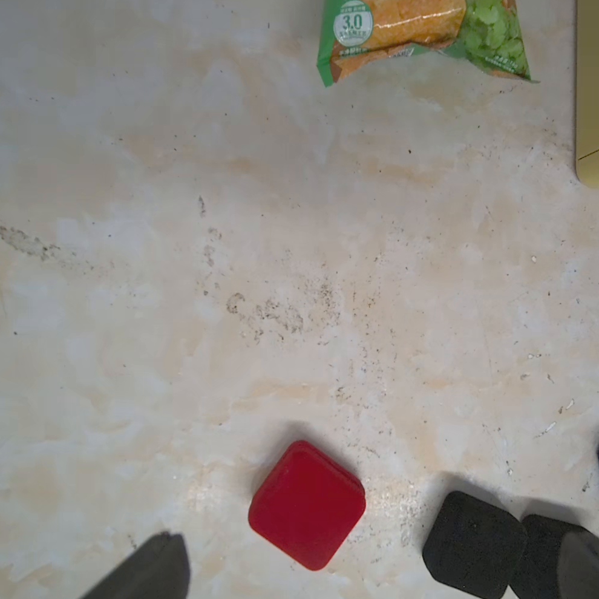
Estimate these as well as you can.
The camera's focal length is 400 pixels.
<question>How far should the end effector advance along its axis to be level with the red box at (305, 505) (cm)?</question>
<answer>10.6 cm</answer>
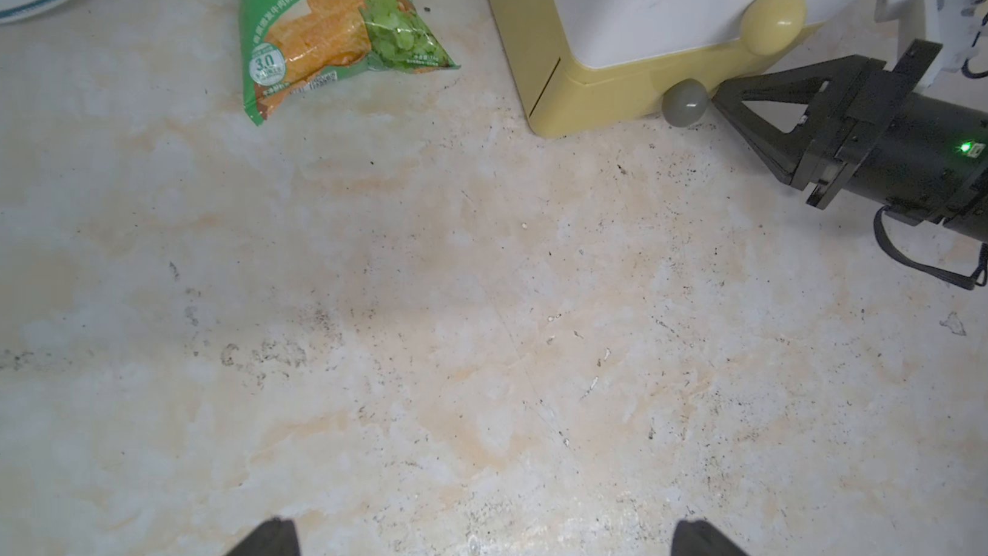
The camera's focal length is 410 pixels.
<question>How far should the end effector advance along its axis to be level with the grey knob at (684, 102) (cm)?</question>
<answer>23.5 cm</answer>
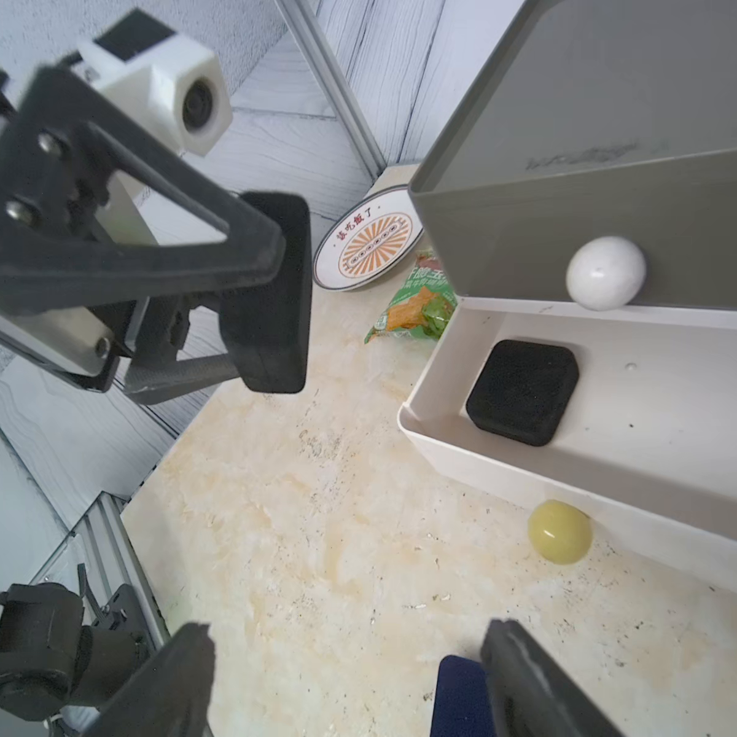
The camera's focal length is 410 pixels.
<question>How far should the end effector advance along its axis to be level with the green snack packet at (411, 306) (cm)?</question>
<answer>36.2 cm</answer>
